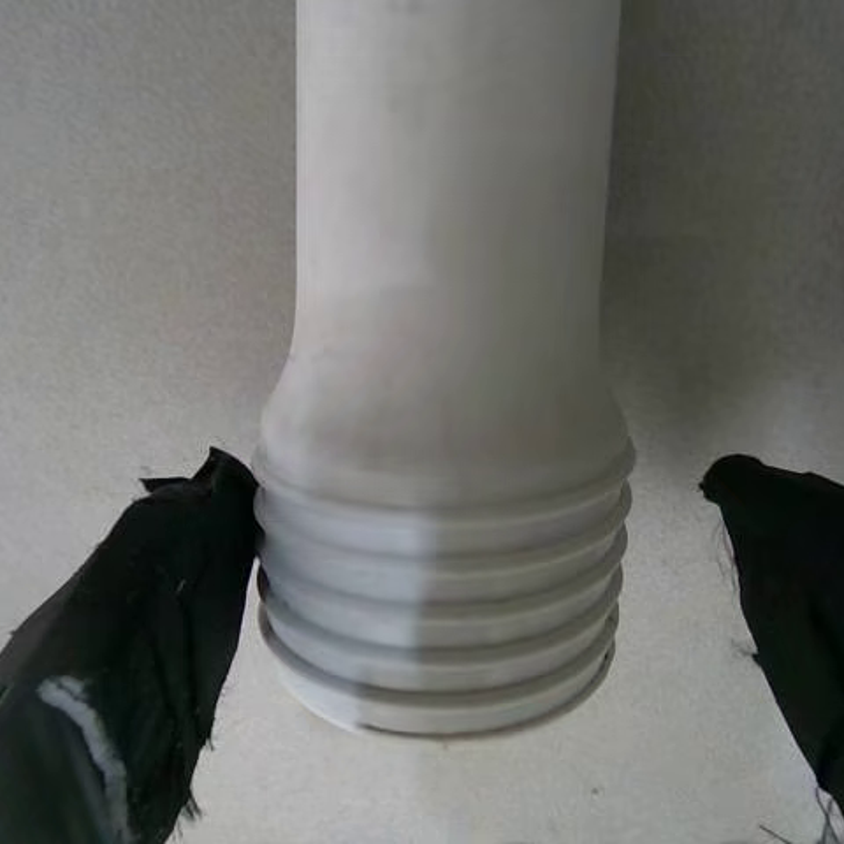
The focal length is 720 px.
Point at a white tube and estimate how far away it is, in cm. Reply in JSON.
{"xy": [442, 461], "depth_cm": 7.0}
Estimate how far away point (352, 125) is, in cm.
7.2
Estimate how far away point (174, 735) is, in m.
0.068
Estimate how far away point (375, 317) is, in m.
0.073
